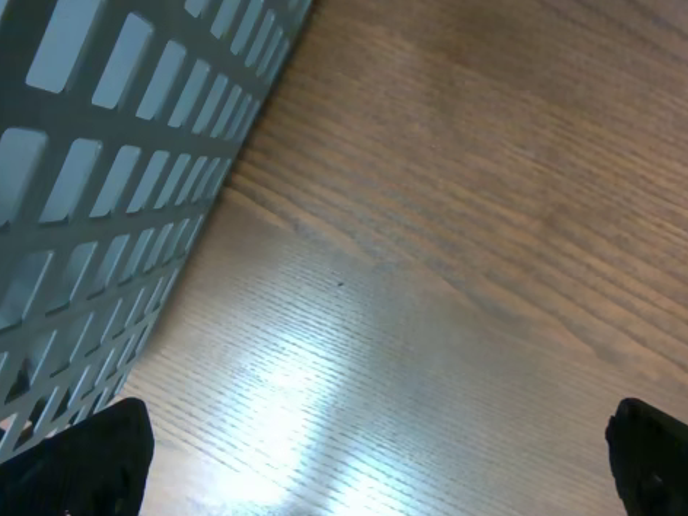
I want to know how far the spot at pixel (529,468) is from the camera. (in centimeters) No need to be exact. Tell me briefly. The spot at pixel (529,468) is at a depth of 32 cm.
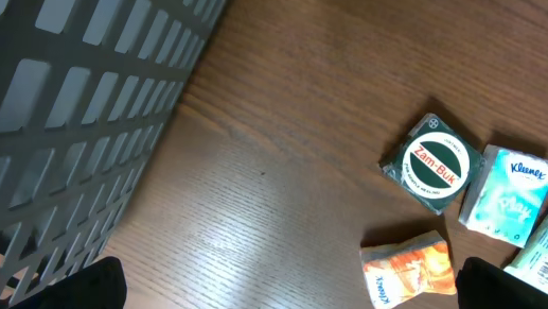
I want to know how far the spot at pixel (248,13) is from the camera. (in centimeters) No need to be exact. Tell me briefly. The spot at pixel (248,13) is at a depth of 31 cm.
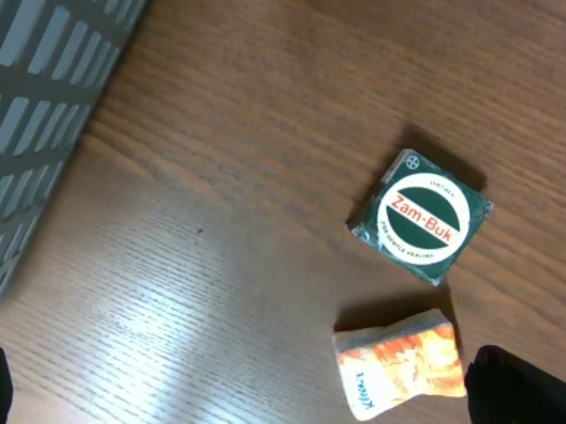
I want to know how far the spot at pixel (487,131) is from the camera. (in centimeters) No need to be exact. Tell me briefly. The spot at pixel (487,131) is at a depth of 32 cm.
